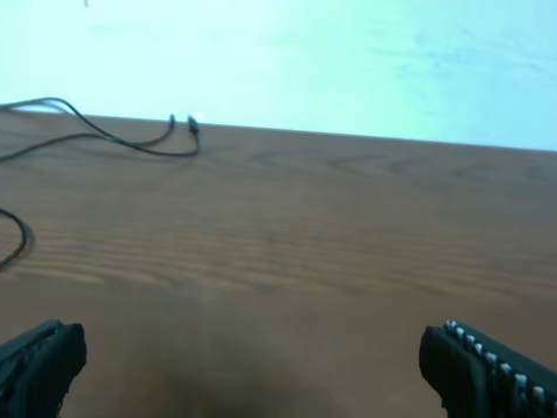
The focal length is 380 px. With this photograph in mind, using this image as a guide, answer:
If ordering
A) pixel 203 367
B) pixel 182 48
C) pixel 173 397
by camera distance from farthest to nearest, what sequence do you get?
pixel 182 48, pixel 203 367, pixel 173 397

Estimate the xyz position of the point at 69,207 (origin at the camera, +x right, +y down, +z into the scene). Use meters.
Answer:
(-0.235, -0.002, 0.407)

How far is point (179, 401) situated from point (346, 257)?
219 millimetres

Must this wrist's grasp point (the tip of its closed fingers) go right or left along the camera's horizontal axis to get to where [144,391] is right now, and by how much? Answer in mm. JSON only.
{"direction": "left", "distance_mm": 89}

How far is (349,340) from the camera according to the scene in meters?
0.32

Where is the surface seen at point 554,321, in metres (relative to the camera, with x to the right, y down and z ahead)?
(0.264, 0.107, 0.375)

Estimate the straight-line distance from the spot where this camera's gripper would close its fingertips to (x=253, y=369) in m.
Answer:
0.21

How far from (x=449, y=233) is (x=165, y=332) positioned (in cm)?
34.7

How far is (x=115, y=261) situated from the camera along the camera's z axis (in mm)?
355

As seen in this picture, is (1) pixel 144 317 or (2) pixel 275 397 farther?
(1) pixel 144 317

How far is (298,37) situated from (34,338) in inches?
21.94

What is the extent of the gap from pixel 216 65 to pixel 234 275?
0.35 m

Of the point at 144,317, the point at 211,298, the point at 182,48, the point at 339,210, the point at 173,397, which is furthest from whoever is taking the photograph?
the point at 182,48

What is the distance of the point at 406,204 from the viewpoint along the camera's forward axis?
503mm

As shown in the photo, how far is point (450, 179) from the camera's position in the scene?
1.882 ft

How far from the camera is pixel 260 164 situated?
0.54m

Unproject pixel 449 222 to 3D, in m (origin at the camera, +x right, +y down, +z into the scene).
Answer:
(0.213, 0.017, 0.484)

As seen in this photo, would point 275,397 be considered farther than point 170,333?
No

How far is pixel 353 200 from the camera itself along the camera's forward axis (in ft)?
1.63

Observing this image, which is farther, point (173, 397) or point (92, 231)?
point (92, 231)

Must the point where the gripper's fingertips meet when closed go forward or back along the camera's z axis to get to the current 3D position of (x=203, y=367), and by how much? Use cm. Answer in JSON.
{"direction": "forward", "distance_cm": 18.9}

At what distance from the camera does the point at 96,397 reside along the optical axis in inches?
9.99

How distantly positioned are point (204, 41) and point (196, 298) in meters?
0.39

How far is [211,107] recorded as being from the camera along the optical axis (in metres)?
0.60

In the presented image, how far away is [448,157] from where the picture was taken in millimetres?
635

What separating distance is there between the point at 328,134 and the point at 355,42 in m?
0.15

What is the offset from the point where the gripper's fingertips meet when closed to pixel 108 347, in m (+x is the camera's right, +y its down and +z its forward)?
(-0.126, 0.074, 0.189)
